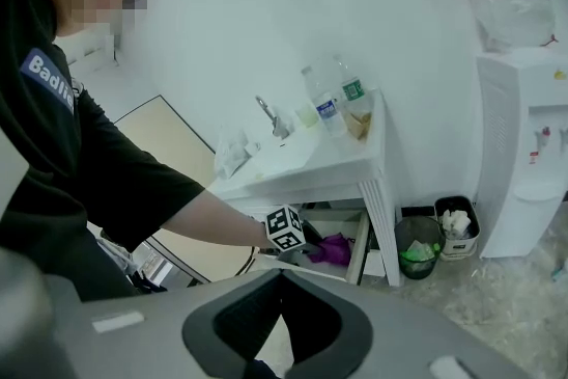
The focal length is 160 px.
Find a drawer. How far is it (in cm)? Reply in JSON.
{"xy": [352, 222], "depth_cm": 49.9}
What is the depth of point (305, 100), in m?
0.705
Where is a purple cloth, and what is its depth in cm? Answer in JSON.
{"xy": [336, 250], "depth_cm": 42.9}
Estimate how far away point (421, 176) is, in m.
0.667
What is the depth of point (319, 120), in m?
0.701
